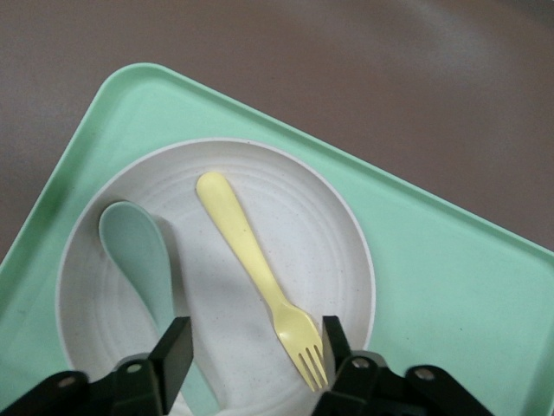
Q1. If the camera image were mistakenly flipped horizontally, would the grey-green spoon seen at <132, 237> appear to the right or left of the gripper?
A1. right

Q2. If you stood behind the lens, would the fork seen at <297, 333> be on your right compared to the grey-green spoon seen at <132, 237>?
A2. yes

Q3. Is the right half of the image free of the part of the pale-green tray seen at <466, 288>?
A3. no

